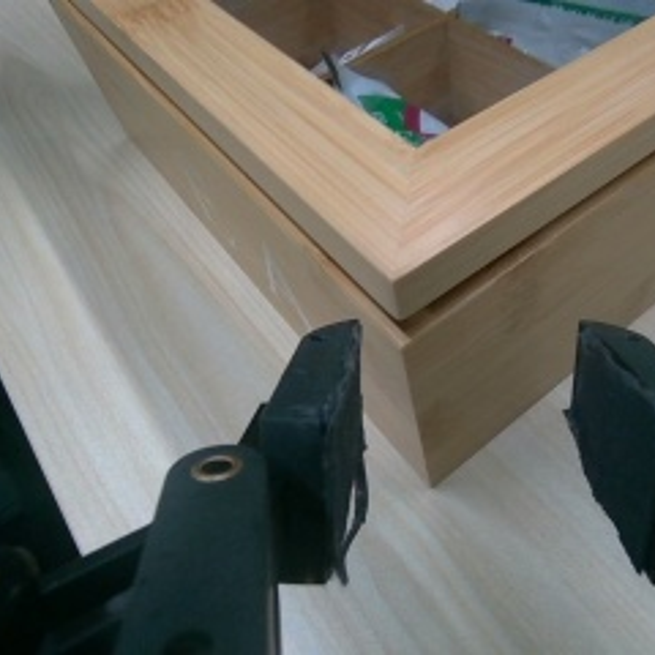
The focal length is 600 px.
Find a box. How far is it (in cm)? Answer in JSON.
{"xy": [517, 227], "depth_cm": 10.8}
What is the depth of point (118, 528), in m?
0.171
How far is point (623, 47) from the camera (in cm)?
12.9
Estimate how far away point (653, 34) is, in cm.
13.1
